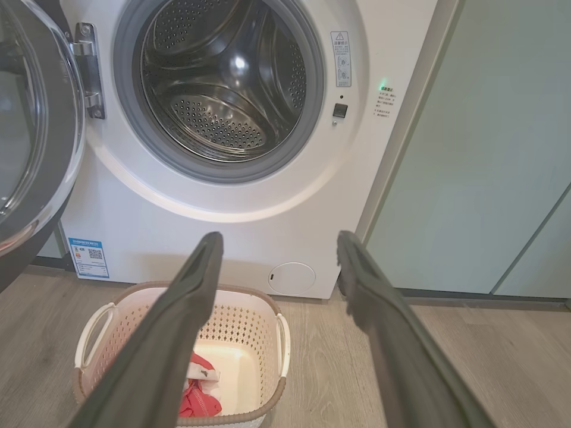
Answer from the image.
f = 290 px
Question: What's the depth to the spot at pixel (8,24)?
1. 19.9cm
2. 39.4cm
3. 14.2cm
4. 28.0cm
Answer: 4

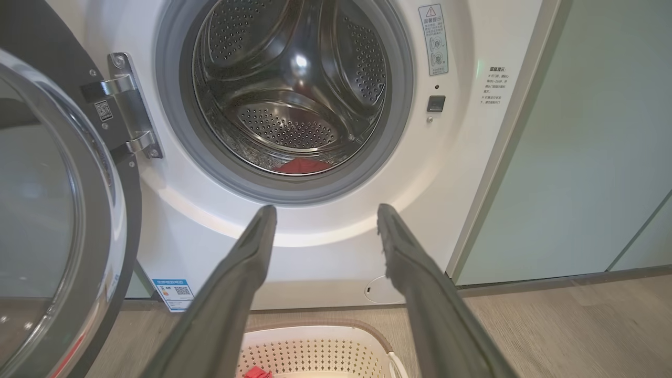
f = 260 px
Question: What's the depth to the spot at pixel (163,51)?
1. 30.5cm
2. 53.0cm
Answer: 1

